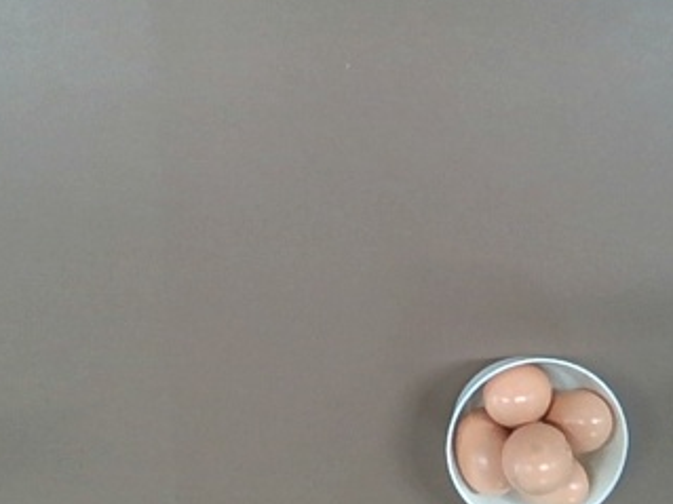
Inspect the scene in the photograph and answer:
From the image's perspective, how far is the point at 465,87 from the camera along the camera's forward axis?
0.536m

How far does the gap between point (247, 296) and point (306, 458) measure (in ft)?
0.403

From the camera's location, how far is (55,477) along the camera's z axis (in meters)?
0.572

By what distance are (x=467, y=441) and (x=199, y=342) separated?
19.1 centimetres

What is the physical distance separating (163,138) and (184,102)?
27 millimetres

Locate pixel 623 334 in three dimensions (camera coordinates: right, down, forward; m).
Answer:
(0.198, 0.057, 0.565)

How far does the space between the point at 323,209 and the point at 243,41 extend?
12.2cm

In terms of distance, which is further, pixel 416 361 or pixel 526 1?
pixel 416 361

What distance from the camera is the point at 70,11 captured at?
1.713 ft

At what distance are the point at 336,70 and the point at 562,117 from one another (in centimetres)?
15.3

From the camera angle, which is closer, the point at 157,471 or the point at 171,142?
the point at 171,142

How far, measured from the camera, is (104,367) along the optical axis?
0.560 metres

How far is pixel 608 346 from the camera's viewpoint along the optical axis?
56.6 cm

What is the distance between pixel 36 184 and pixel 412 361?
0.917 feet

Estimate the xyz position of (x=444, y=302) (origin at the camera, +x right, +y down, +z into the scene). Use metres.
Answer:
(0.073, 0.034, 0.559)

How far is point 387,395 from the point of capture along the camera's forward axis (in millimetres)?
568

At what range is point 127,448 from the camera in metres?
0.570

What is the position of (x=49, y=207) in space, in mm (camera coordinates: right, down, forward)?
(-191, -30, 542)

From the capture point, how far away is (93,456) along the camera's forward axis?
57.0 cm

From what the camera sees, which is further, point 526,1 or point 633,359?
point 633,359

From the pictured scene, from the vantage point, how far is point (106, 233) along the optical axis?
0.545 meters
